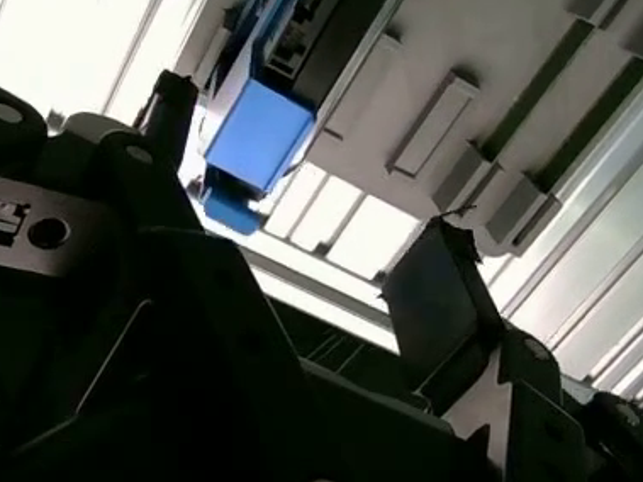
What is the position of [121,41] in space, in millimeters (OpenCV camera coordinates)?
(-97, -97, 315)

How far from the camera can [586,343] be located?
0.43m

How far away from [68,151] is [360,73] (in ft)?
0.76

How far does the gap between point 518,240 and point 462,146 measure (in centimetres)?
5.7

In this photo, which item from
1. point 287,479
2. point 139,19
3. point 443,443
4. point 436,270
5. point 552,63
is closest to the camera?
point 287,479

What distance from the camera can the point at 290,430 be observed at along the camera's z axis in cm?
7.0

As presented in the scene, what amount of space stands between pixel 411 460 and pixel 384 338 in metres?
0.33

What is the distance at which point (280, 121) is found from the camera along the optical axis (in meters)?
0.18

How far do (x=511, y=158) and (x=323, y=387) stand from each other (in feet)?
0.94

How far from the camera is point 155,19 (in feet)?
1.02

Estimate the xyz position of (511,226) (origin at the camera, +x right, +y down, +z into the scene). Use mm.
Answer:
(96, -8, 352)

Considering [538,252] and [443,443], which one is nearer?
[443,443]

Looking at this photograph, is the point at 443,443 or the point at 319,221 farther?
the point at 319,221

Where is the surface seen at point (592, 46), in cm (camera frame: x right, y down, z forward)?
(12.9, -9.3, 32.9)

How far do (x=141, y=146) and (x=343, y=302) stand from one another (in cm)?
29.9

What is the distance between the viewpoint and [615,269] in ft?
1.33

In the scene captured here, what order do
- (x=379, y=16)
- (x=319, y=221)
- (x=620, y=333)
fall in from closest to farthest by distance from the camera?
(x=379, y=16) → (x=319, y=221) → (x=620, y=333)

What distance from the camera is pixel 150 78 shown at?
326mm

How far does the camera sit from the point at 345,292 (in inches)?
15.71

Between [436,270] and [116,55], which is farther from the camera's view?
[116,55]

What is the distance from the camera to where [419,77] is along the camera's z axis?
1.081 ft

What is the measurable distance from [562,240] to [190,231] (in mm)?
337

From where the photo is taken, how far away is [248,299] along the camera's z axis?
85mm
